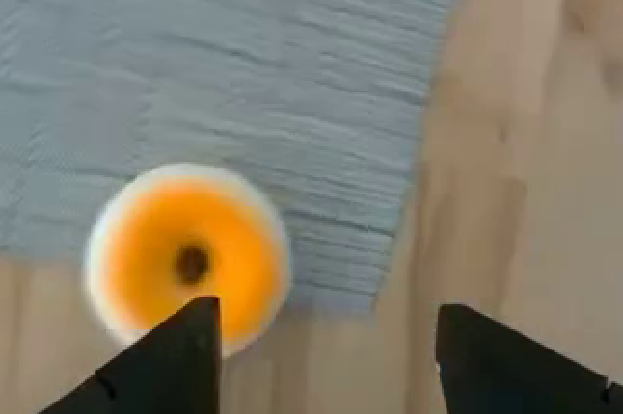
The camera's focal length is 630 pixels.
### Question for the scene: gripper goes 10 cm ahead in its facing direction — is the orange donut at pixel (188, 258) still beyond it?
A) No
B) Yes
A

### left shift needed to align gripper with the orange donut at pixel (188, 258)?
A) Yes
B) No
A

